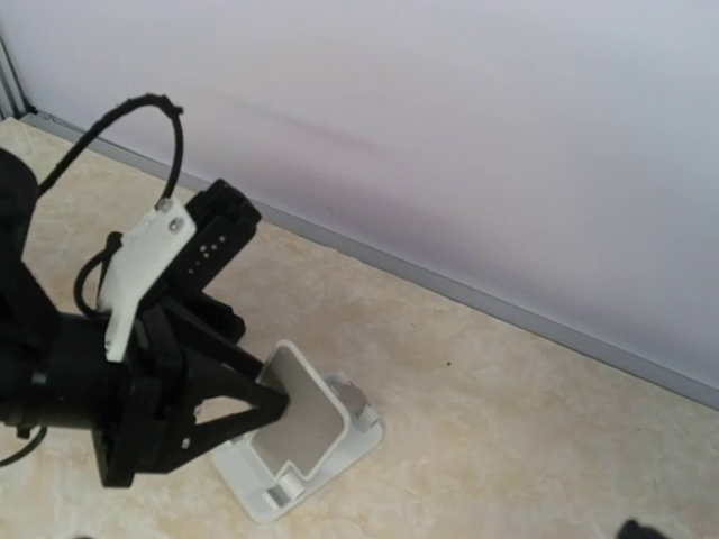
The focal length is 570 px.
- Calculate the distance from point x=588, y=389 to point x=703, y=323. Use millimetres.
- 110 millimetres
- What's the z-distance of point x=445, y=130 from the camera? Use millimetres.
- 426 millimetres
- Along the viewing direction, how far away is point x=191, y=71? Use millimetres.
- 512 millimetres
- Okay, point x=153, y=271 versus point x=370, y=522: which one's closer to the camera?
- Point x=153, y=271
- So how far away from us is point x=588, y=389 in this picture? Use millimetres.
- 434 millimetres
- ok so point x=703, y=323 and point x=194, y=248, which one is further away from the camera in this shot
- Point x=703, y=323
